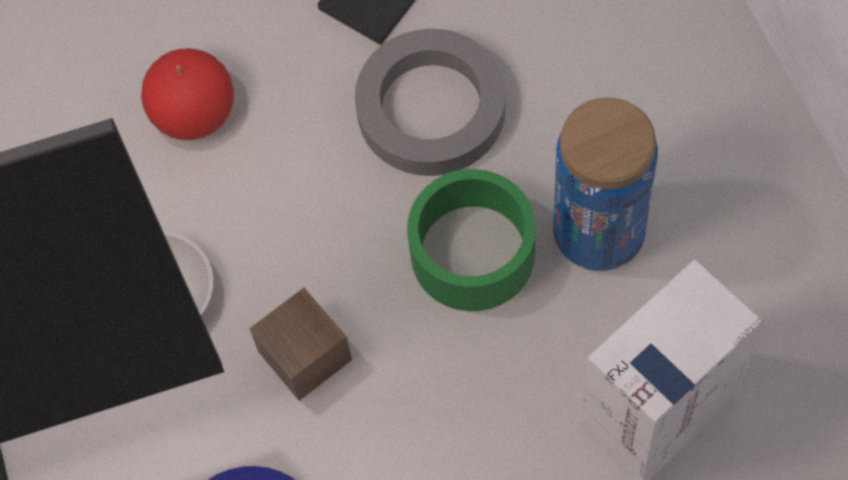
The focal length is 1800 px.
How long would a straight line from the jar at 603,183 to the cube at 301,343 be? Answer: 0.24 meters.
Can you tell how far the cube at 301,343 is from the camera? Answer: 1.25 meters.
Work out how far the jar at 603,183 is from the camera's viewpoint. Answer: 1.18 meters.
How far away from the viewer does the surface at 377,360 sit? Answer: 1.30 meters.
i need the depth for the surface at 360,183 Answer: 1.35 meters.
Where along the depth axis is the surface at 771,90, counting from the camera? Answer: 1.37 meters.
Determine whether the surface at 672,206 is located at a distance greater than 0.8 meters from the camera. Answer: Yes.
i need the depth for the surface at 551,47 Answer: 1.39 meters.
